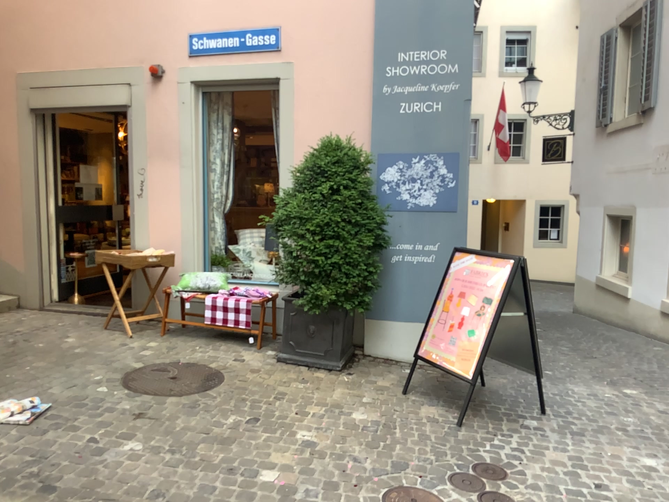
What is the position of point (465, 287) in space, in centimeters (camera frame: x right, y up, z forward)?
(96, -26, 389)

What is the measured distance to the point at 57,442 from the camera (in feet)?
9.48

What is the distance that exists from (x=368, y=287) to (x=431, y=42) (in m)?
2.13

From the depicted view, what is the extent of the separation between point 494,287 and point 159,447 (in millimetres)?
2242

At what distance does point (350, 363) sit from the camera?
463cm

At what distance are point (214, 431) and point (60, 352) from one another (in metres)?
1.98

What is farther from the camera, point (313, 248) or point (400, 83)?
point (400, 83)

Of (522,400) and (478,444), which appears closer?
(478,444)

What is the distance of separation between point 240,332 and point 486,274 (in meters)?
2.22

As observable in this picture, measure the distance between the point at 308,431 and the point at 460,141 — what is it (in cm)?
267

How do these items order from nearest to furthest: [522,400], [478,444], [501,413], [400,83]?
1. [478,444]
2. [501,413]
3. [522,400]
4. [400,83]

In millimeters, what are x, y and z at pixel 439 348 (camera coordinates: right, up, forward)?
(758, -665, 3818)

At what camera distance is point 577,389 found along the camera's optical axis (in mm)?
4430

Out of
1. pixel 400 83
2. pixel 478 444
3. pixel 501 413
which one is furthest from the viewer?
pixel 400 83

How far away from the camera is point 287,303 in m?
4.37

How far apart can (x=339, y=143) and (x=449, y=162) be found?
99 centimetres

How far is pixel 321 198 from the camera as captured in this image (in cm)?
422

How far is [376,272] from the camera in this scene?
14.1ft

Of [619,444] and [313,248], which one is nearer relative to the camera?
[619,444]

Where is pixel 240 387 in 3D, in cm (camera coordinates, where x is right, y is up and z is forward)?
(-63, -96, 393)

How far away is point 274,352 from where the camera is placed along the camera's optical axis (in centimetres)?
473

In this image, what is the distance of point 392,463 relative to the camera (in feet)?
9.53

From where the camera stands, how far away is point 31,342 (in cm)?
469
